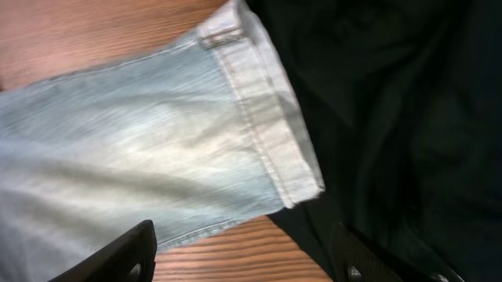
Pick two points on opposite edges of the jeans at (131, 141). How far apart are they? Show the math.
Real size ≈ 19.6 cm
Endpoints: (104, 65), (168, 247)
Size in pixels = √((168 - 104)² + (247 - 65)²) = 193 px
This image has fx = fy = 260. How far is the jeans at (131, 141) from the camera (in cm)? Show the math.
Depth = focal length × real size / size in pixels = 260 × 19.6 / 193 = 26.4 cm
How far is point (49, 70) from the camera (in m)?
0.254
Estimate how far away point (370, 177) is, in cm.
21.5
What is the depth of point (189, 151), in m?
0.250
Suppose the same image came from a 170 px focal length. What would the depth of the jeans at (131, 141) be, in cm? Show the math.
Depth = focal length × real size / size in pixels = 170 × 19.6 / 193 = 17.3 cm
